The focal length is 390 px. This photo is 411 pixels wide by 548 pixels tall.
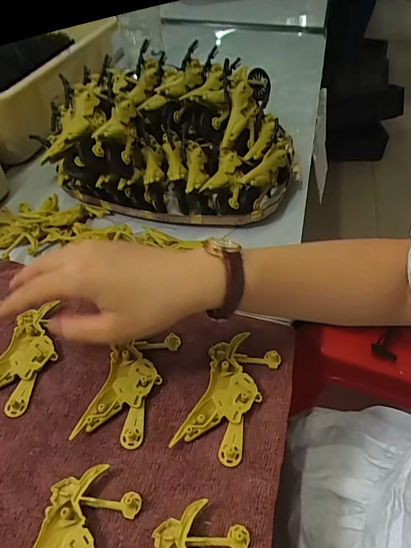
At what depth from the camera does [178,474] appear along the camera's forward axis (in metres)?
0.273

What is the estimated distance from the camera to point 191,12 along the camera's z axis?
0.885 metres

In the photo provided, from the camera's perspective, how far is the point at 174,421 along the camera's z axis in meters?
0.297

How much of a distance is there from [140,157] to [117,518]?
361 millimetres

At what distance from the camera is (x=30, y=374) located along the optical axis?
31.5 centimetres

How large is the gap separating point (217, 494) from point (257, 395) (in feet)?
0.244

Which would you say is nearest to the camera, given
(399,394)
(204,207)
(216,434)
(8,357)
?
(216,434)

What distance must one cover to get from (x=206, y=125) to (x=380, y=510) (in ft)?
1.355

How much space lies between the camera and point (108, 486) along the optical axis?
0.877 feet

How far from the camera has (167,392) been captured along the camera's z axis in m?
0.312

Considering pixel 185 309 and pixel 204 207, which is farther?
pixel 204 207

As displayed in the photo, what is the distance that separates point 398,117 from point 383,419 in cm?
167.0

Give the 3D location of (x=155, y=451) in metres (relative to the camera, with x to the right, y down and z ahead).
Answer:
(-0.036, 0.127, 0.282)

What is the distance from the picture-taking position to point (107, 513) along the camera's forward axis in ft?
0.829

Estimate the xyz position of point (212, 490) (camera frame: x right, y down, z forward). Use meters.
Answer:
(0.004, 0.145, 0.264)

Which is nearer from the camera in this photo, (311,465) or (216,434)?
(216,434)

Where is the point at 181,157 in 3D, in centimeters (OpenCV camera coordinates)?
(-2.8, -13.3, 45.0)

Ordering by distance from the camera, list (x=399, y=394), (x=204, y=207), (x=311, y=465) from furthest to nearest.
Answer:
1. (x=399, y=394)
2. (x=204, y=207)
3. (x=311, y=465)

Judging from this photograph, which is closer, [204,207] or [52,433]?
[52,433]

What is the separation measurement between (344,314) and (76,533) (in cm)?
24.8

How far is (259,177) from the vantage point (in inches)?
16.72

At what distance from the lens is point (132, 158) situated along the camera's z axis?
44.7 cm

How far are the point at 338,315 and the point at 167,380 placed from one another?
0.151m
